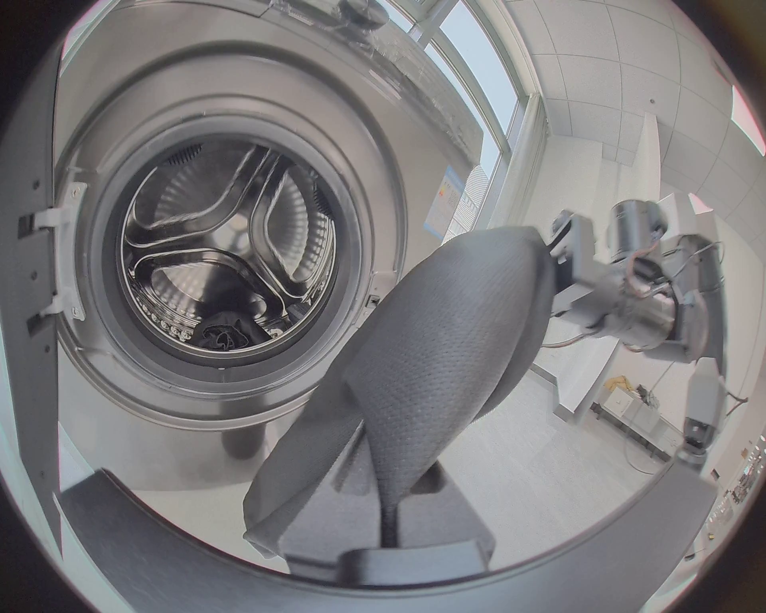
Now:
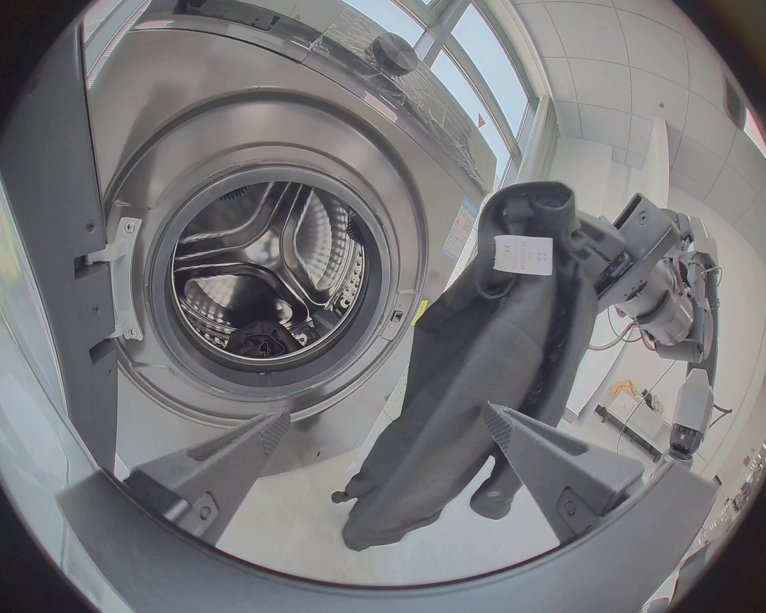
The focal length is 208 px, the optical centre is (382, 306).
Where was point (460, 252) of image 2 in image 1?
[446, 231]
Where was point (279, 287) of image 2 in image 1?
[252, 278]
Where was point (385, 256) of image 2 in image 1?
[354, 227]
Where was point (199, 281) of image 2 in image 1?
[166, 271]
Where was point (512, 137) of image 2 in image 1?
[502, 133]
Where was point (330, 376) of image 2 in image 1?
[297, 371]
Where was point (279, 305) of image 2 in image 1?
[252, 298]
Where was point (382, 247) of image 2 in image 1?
[350, 216]
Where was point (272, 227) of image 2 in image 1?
[242, 210]
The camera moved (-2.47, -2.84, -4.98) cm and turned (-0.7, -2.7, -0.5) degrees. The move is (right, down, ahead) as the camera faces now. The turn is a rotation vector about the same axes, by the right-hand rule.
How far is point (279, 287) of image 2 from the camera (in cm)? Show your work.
In image 1: (252, 278)
Lens distortion: too large to triangulate
Estimated depth ≈ 50.8 cm
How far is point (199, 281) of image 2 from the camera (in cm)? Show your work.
In image 1: (166, 271)
Lens distortion: too large to triangulate
Estimated depth ≈ 38.2 cm
